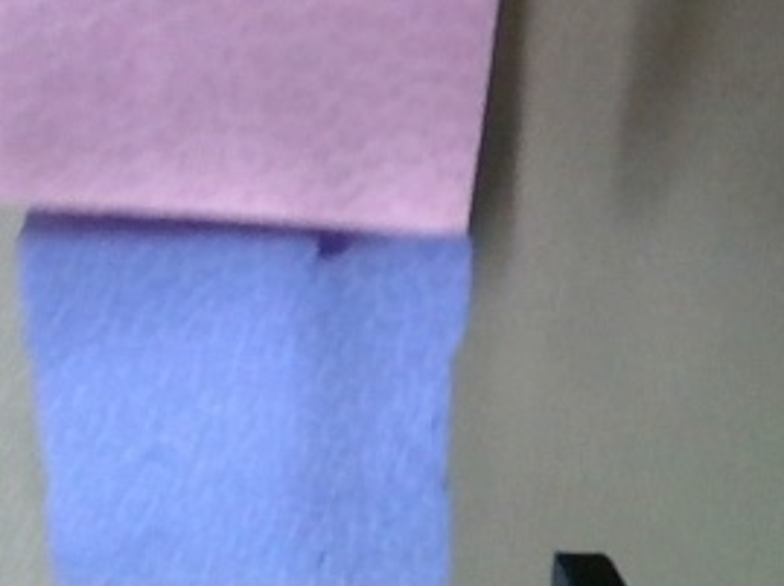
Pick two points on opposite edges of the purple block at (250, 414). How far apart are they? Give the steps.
Physical size ≈ 6.0 cm
Opposite edges: (37, 404), (450, 425)
Size in pixels = √((450 − 37)² + (425 − 404)²) = 414 px
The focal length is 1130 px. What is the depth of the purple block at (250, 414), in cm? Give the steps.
Distance = focal length × physical size ÷ size in pixels = 1130 × 6.0 ÷ 414 = 16.4 cm
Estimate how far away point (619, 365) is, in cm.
21.8
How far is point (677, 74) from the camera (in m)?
0.194
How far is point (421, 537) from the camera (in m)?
0.174
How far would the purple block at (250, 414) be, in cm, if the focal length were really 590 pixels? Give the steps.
Distance = focal length × physical size ÷ size in pixels = 590 × 6.0 ÷ 414 = 8.6 cm
